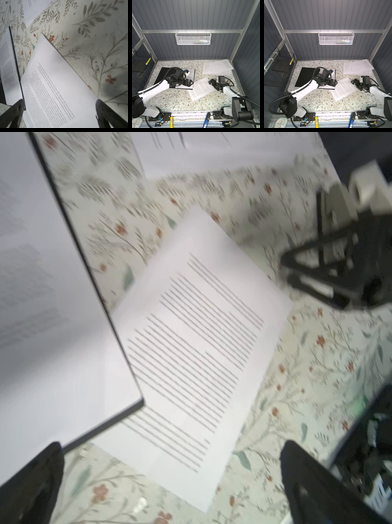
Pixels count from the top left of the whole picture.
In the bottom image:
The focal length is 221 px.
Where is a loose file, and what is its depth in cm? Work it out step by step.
Position in the image: (197, 342)
Endpoints: (135, 469), (233, 240)
Size in the image = √((233 − 135)² + (469 − 240)²) = 249 px
Real size ≈ 30.0 cm
Depth = focal length × real size / size in the image = 221 × 30.0 / 249 = 26.6 cm
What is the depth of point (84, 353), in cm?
22.5
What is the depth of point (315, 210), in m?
0.401
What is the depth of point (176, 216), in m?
0.291
